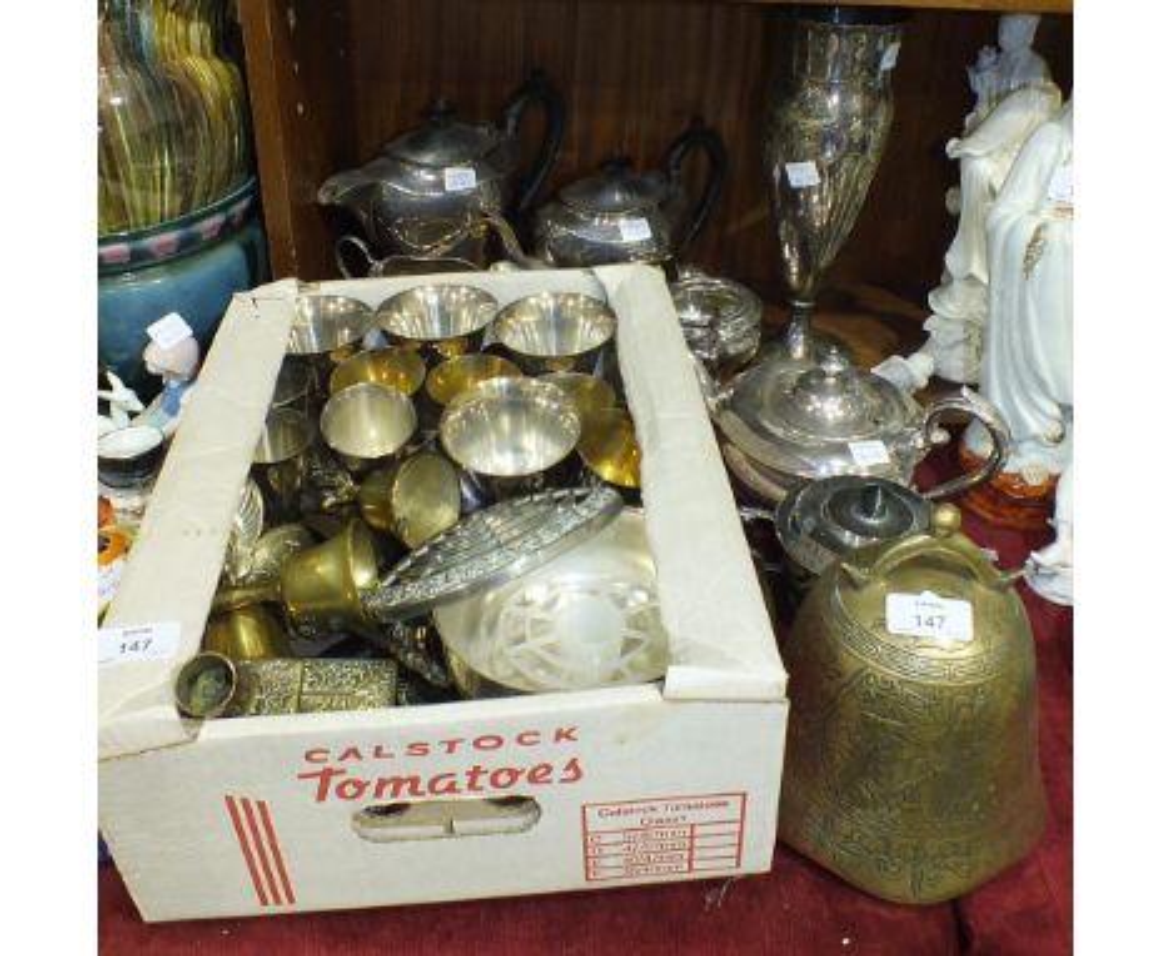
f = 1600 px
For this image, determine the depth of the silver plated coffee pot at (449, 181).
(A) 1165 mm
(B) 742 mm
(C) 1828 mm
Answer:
(A) 1165 mm
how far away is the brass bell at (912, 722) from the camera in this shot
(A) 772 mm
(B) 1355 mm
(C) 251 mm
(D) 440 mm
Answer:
(A) 772 mm
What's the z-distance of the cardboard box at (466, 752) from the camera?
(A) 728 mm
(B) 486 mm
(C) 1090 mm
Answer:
(A) 728 mm
